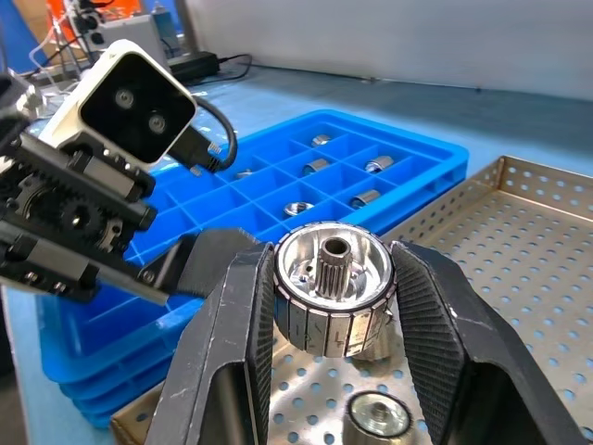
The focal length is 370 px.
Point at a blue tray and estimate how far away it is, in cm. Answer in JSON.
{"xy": [94, 359], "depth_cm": 19.9}
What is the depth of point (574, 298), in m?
0.26
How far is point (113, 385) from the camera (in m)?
0.20
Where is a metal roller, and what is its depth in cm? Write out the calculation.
Location: (334, 275)
Edges: (334, 222), (334, 356)
Size in pixels = 356 − 222 = 134 px
Real size ≈ 3.6 cm
Distance = focal length × real size / size in pixels = 370 × 3.6 / 134 = 9.9 cm
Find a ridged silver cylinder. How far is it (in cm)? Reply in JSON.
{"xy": [334, 257], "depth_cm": 8.9}
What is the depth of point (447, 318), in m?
0.07
